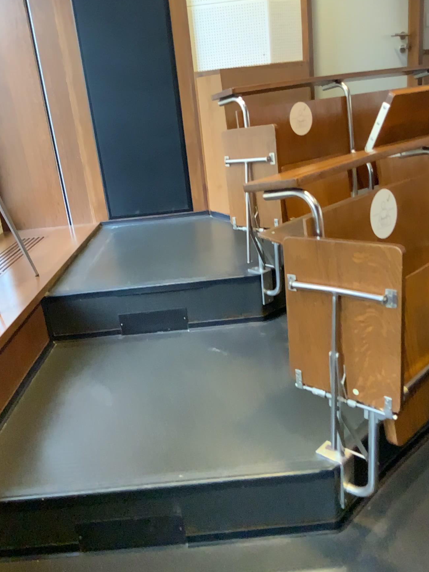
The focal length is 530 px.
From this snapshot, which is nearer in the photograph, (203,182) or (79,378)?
(79,378)

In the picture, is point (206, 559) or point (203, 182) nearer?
point (206, 559)

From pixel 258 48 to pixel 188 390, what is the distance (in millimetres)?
2274

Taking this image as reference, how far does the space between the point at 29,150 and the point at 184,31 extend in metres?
1.22

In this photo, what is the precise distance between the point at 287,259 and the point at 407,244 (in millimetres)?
467

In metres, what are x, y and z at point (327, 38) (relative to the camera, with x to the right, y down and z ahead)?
(0.75, -1.64, 3.46)

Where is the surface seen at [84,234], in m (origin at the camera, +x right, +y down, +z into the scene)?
(-0.82, -0.33, 3.32)

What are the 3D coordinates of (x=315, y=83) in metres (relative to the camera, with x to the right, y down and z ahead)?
(0.65, -1.30, 3.37)

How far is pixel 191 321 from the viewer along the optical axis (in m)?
2.37

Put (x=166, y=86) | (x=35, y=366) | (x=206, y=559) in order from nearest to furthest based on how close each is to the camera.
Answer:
(x=206, y=559)
(x=35, y=366)
(x=166, y=86)

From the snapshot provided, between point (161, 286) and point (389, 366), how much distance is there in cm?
129

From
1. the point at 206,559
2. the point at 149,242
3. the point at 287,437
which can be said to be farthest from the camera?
the point at 149,242

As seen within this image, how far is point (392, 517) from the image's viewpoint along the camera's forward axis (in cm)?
152

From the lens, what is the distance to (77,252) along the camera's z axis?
9.55 ft

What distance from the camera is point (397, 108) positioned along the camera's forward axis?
1722 mm

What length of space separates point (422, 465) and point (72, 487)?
1083mm

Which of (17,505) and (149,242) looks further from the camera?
(149,242)

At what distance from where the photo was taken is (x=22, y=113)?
326 cm

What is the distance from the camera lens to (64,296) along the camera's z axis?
7.70 feet

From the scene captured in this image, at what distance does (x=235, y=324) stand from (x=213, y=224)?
1.00m

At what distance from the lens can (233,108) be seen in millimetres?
2174

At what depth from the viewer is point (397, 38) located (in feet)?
12.1

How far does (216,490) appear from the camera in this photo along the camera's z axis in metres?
1.47
